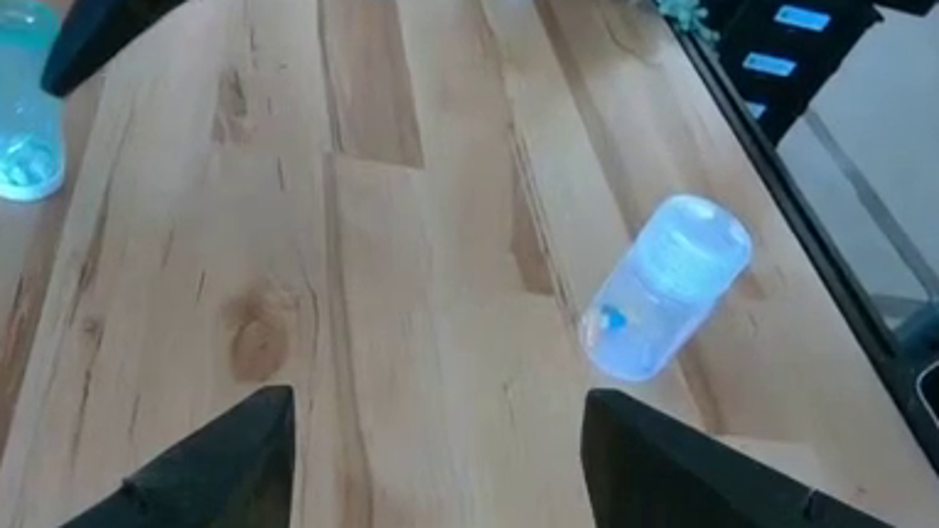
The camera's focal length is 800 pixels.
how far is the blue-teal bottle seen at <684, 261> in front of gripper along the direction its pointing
134 mm
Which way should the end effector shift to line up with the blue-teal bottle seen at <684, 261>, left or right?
right
